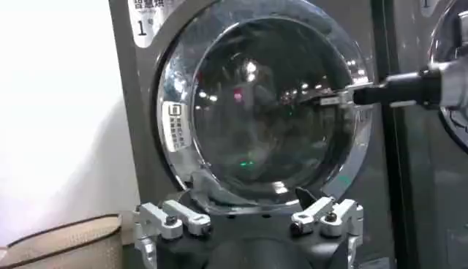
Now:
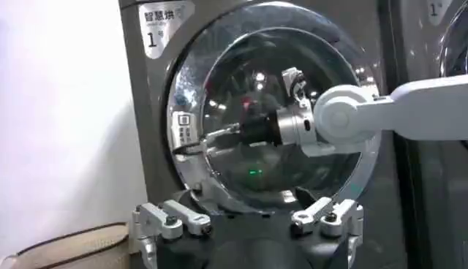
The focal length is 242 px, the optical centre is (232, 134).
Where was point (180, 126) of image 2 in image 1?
[171, 117]
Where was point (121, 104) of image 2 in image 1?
[112, 94]
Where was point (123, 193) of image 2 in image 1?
[116, 184]
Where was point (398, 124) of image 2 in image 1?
moved
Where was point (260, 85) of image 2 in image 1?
[252, 76]
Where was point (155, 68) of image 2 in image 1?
[145, 57]
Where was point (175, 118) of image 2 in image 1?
[166, 108]
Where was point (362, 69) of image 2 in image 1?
[353, 62]
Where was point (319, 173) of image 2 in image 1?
[310, 165]
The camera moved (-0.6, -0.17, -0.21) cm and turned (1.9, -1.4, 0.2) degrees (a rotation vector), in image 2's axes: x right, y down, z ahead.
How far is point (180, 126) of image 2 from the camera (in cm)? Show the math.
Same point in image 1: (171, 117)
Lens distortion: small
With the camera's turn undone = (171, 117) rotated by (-1.9, 1.4, -0.2) degrees = (177, 125)
Shift in x = 177 − 180 = -3 px, too small to triangulate
Depth by eye ≈ 50.1 cm
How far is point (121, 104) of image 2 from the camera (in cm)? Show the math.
Same point in image 1: (112, 94)
Lens distortion: small
With the camera's turn undone = (112, 94) rotated by (-1.9, 1.4, -0.2) degrees = (120, 103)
Shift in x = 120 − 121 = -1 px, too small to triangulate
Depth by eye ≈ 131.9 cm
